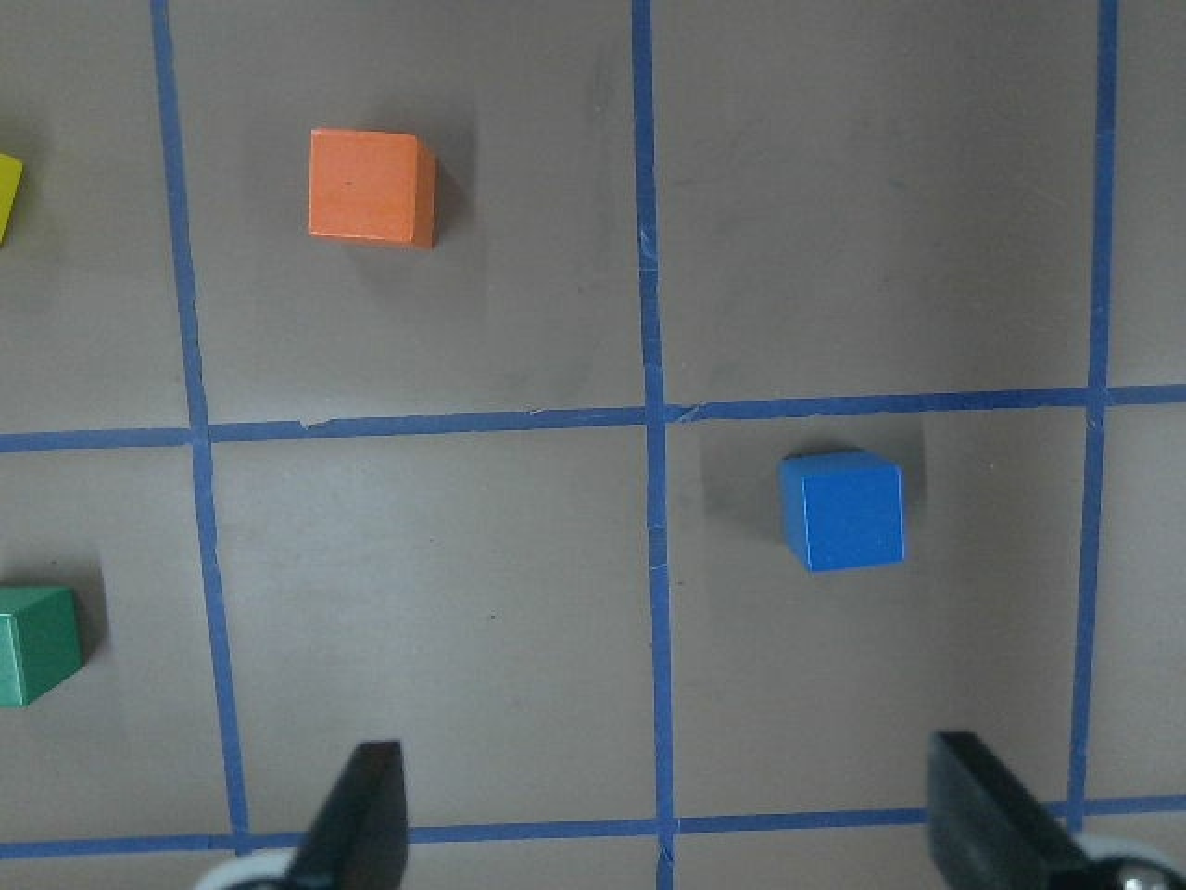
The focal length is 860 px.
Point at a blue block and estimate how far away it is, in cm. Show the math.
Pixel: (842, 499)
Endpoints: (785, 515), (901, 506)
Size in pixels = √((901 - 785)² + (515 - 506)²) = 116 px
Real size ≈ 5.8 cm
Depth = focal length × real size / size in pixels = 860 × 5.8 / 116 = 43.0 cm
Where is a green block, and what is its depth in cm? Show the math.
Pixel: (39, 625)
Endpoints: (40, 588), (40, 694)
Size in pixels = 694 - 588 = 106 px
Real size ≈ 5.5 cm
Depth = focal length × real size / size in pixels = 860 × 5.5 / 106 = 44.6 cm
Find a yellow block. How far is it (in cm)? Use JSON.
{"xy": [10, 167], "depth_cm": 43.2}
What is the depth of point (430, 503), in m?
0.468
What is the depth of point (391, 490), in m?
0.467
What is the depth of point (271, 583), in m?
0.475
